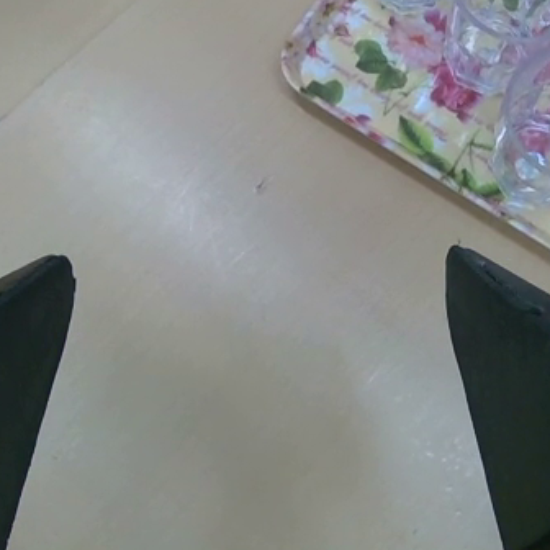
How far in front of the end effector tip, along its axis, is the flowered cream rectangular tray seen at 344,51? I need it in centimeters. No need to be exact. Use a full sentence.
Moving straight along its axis, the tool tip reaches the level of the flowered cream rectangular tray seen at 344,51 after 21 cm.
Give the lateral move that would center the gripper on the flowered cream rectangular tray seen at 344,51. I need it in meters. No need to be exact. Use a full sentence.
Taken left-right from the claw, the flowered cream rectangular tray seen at 344,51 is located 0.04 m to the right.
